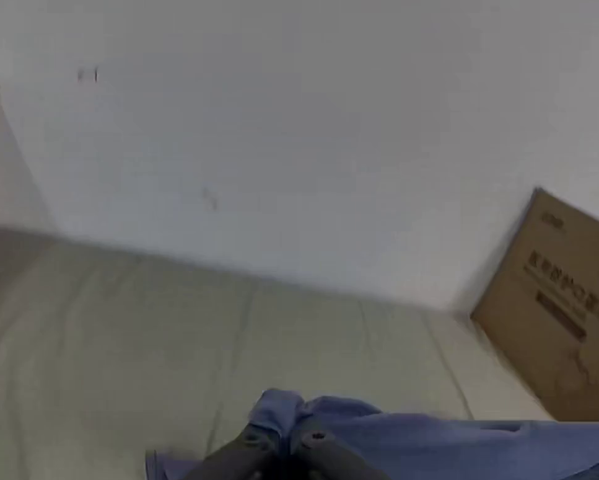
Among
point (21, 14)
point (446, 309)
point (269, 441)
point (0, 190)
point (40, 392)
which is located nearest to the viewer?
point (269, 441)

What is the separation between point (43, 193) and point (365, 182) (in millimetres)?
777

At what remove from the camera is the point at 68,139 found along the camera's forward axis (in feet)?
2.154

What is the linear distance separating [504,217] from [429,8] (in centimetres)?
64.1

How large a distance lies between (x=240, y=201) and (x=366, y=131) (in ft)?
1.105

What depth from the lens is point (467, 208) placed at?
93.7 centimetres

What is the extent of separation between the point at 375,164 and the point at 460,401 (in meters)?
0.571

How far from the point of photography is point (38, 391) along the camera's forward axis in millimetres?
347

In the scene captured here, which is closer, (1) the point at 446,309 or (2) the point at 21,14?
(2) the point at 21,14

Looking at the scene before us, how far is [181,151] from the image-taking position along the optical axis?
0.730m

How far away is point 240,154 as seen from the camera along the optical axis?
761 millimetres

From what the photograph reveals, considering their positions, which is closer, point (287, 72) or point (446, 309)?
point (287, 72)

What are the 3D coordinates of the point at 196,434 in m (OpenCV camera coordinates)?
(-0.132, 0.248, 0.392)

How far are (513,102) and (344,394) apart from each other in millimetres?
875

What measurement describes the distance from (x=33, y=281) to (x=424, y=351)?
0.864m

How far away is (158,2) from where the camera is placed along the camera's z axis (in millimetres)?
590

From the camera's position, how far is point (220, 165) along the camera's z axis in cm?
76.1

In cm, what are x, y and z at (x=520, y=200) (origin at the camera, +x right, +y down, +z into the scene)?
(69.0, -13.5, 96.5)

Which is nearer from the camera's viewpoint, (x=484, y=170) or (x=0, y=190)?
(x=0, y=190)

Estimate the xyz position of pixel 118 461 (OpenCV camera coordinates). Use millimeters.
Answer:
(-206, 250, 312)

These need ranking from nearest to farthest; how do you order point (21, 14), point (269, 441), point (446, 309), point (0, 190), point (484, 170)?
point (269, 441) → point (21, 14) → point (0, 190) → point (484, 170) → point (446, 309)

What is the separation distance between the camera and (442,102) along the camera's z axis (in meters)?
0.797

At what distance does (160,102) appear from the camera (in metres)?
0.679
